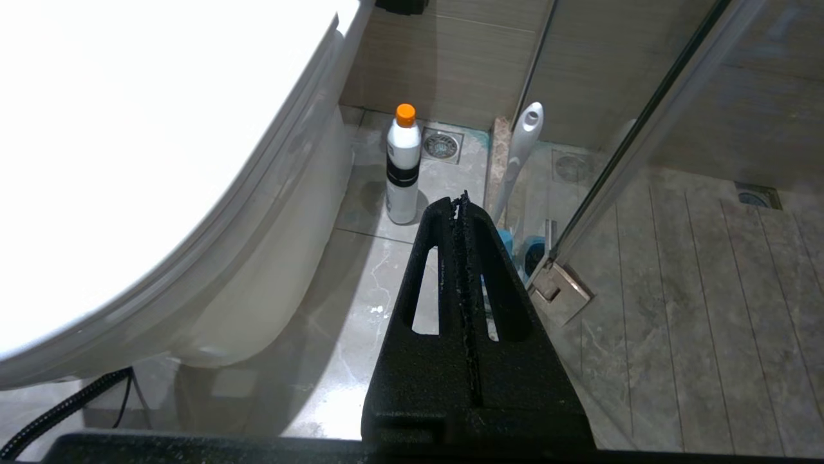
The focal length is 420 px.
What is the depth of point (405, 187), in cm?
74.7
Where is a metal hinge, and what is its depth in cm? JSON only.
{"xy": [557, 290], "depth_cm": 47.6}
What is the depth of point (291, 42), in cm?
46.4
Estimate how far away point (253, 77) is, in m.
0.430
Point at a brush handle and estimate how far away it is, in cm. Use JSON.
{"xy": [519, 155], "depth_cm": 46.2}
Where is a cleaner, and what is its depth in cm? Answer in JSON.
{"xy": [403, 167], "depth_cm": 70.9}
